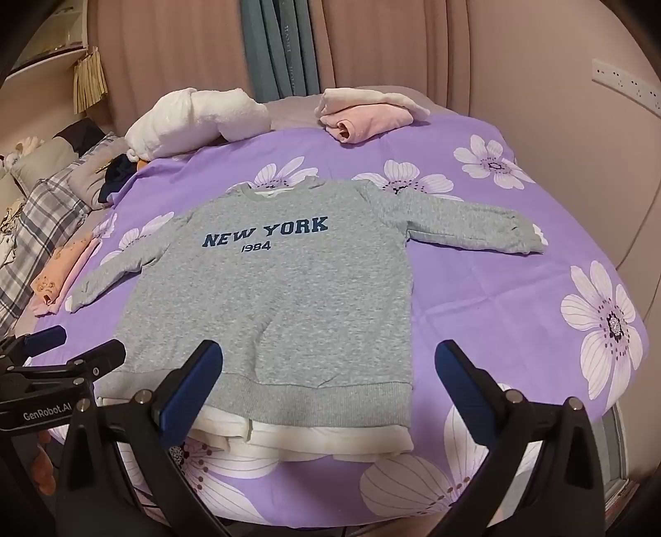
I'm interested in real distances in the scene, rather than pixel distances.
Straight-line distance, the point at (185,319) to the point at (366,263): 0.251 m.
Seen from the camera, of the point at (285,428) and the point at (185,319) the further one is the point at (185,319).
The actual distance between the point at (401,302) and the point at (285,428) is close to 0.171 m.
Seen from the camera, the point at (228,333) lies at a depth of 0.266 m.
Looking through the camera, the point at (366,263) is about 0.329 m away.
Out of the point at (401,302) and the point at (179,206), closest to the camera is the point at (401,302).
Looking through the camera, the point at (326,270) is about 0.330 m away.
